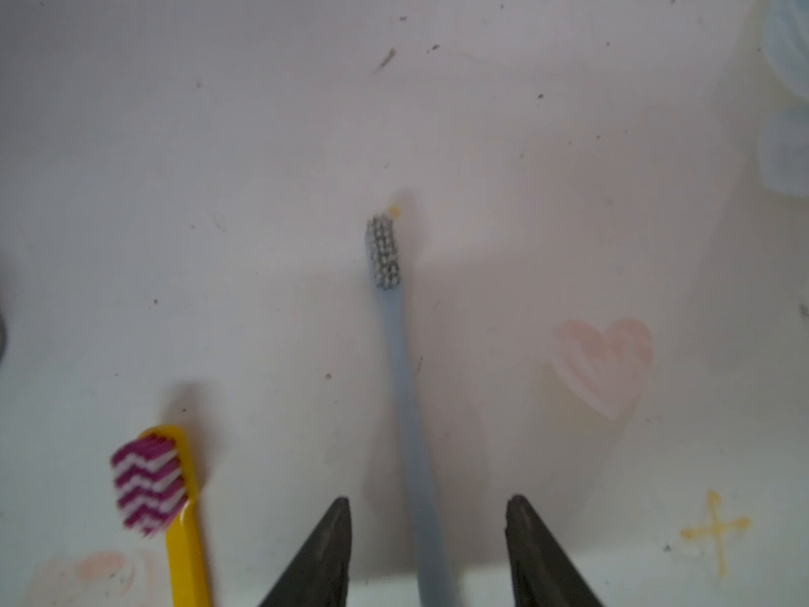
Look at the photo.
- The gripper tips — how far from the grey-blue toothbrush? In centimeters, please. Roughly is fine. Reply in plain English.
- Distance from the claw tips to the grey-blue toothbrush is estimated at 3cm.
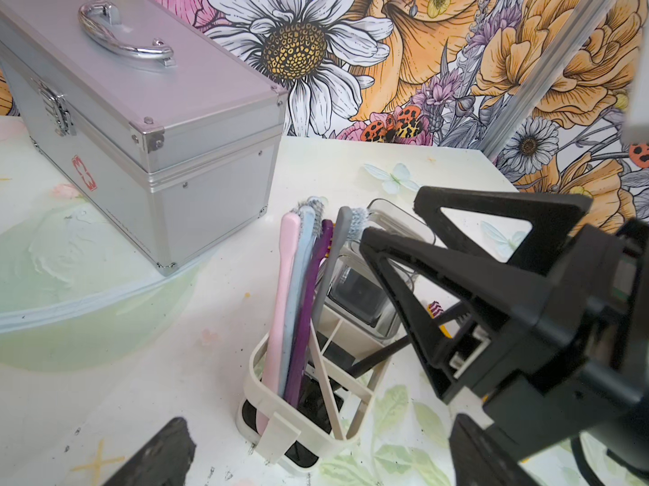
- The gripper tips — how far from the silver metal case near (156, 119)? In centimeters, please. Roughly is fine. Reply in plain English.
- Distance from the claw tips to the silver metal case is estimated at 23cm.
